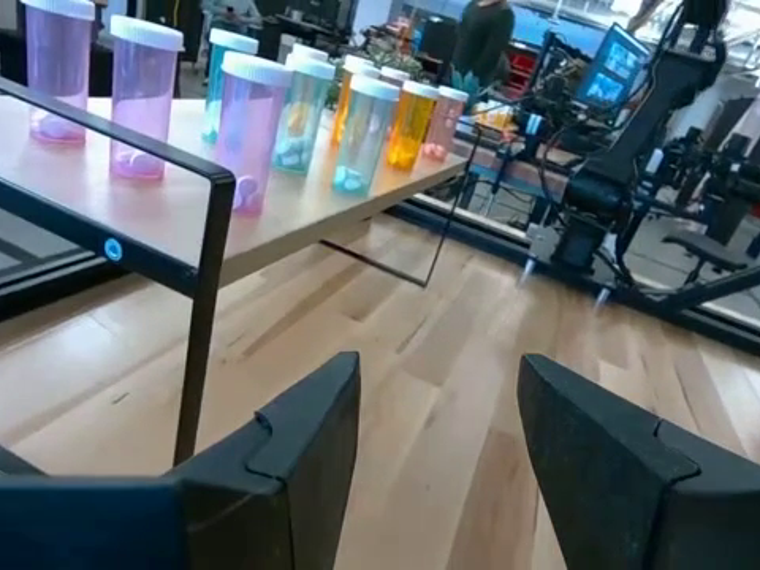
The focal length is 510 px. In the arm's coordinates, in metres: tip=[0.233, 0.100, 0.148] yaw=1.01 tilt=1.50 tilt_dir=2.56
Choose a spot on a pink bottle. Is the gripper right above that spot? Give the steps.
Pink bottle: at (148, 41)
Spot straight below the gripper: below the image
Offset right in the image ≈ -0.122 m
Offset up in the image ≈ 0.124 m
Image right, in the arm's axes = (cos(yaw), sin(yaw)) = (cos(1.01), sin(1.01)) = (0.532, 0.847)
Image up, in the arm's axes = (-sin(yaw), cos(yaw)) = (-0.847, 0.532)
Move = offset right × image right + offset up × image up = -0.122 × (0.532, 0.847) + 0.124 × (-0.847, 0.532) = (-0.170, -0.037) m
Goal = tip + move = (0.233, 0.100) + (-0.170, -0.037) = (0.063, 0.063) m
Distance to move = √((-0.170)² + (-0.037)²) = 0.174 m
Lined up (within 0.02 m)? 0.174 ≥ 0.02, so no
